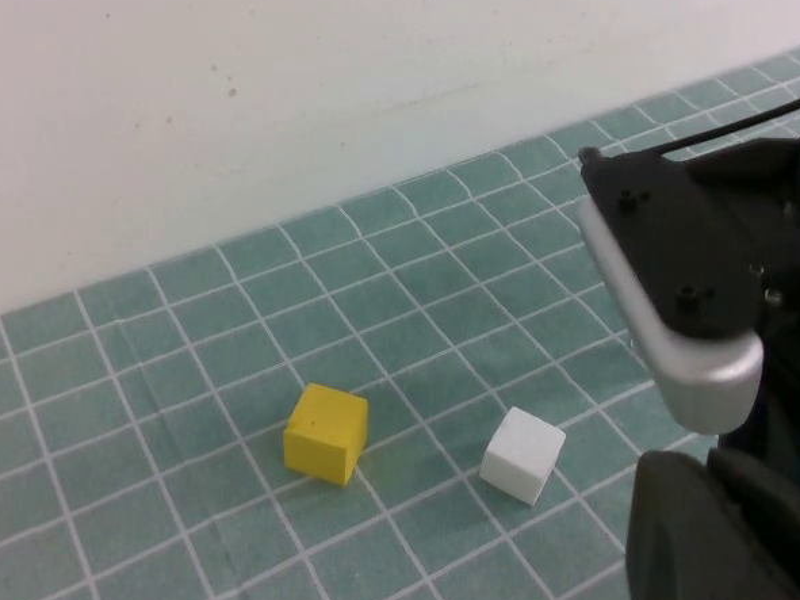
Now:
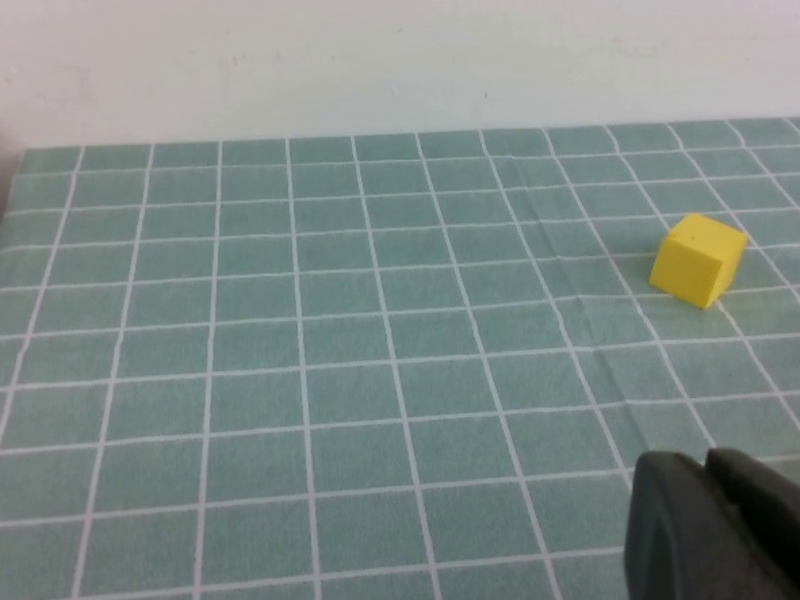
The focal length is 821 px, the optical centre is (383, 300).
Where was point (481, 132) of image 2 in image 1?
[77, 293]
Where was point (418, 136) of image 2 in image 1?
[2, 320]
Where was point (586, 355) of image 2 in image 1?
out of view
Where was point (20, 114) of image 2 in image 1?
out of view
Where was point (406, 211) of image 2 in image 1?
out of view
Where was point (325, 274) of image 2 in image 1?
out of view
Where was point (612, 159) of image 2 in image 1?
[231, 292]
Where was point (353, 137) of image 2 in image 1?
out of view
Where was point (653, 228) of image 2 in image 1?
[283, 382]
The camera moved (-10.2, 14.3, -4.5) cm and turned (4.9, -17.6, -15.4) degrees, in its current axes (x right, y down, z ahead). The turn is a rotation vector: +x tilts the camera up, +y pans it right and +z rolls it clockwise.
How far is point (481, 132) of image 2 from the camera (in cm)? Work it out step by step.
Same point in image 1: (77, 293)
Lens distortion: small
Corrected for the turn = (77, 293) rotated by (-4.9, 17.6, 15.4) degrees = (342, 318)
Disparity in y = 318 - 132 = 186 px
Pixels from centre = 318 - 300 = 18 px
Depth = (focal length * move down - pixels from centre * move ahead) / disparity = (821 * 14.3 - 18 * (-4.5)) / 186 = (11740.3 - (-81)) / 186 = 11821.3 / 186 = 63.6 cm
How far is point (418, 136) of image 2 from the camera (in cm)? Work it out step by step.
Same point in image 1: (2, 320)
Lens distortion: small
Corrected for the turn = (2, 320) rotated by (-4.9, 17.6, 15.4) degrees = (274, 324)
Disparity in y = 324 - 136 = 188 px
Pixels from centre = 324 - 300 = 24 px
Depth = (focal length * move down - pixels from centre * move ahead) / disparity = (821 * 14.3 - 24 * (-4.5)) / 188 = (11740.3 - (-108)) / 188 = 11848.3 / 188 = 63.0 cm
